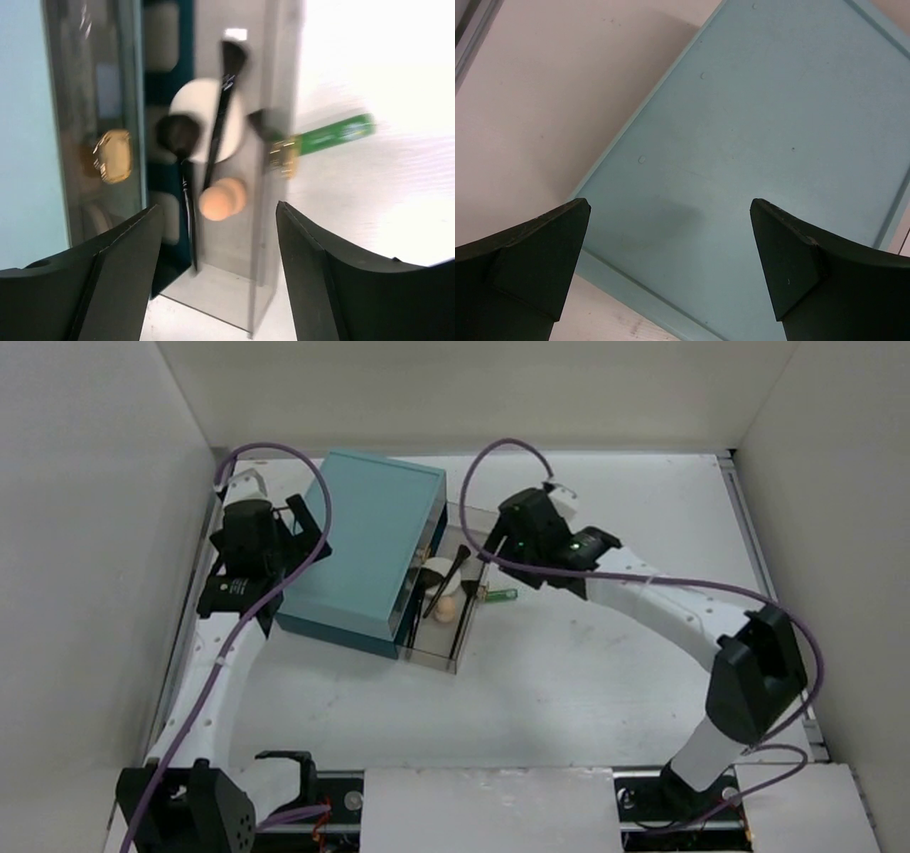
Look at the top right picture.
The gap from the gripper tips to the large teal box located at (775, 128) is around 11.8cm.
